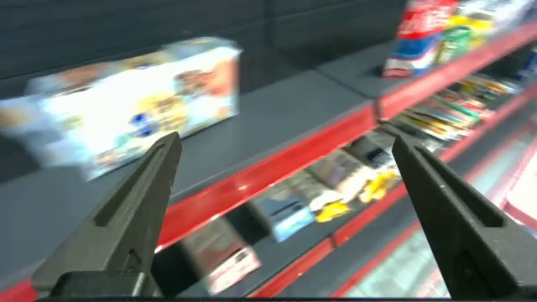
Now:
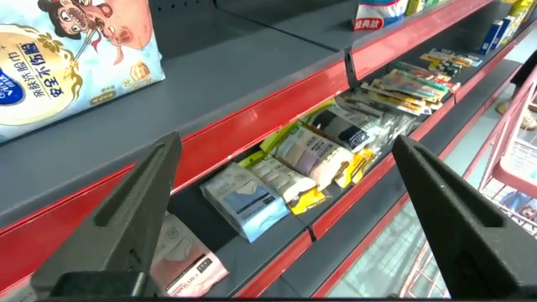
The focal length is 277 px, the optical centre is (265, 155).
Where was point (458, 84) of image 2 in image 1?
[491, 111]
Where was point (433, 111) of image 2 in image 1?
[462, 137]
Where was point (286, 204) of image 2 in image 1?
[312, 212]
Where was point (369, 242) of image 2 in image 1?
[386, 255]
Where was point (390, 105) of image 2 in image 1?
[417, 127]
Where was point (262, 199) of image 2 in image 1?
[292, 206]
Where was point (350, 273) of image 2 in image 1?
[365, 281]
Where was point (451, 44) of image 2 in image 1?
[489, 69]
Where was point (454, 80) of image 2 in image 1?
[487, 107]
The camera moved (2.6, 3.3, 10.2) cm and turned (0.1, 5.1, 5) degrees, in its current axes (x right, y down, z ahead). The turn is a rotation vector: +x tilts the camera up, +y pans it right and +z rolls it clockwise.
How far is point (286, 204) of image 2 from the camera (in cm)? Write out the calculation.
Match in image 1: (312, 212)
Lens distortion: small
Corrected for the turn = (312, 212) rotated by (-0.1, -5.1, -5) degrees = (292, 209)
Disparity in x = 292 - 286 = 6 px, too small to triangulate
Estimated depth ~ 68.3 cm
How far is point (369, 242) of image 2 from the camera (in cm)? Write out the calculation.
Match in image 1: (386, 255)
Lens distortion: small
Corrected for the turn = (386, 255) rotated by (-0.1, -5.1, -5) degrees = (366, 243)
Disparity in x = 366 - 369 = -3 px, too small to triangulate
Estimated depth ~ 107.5 cm
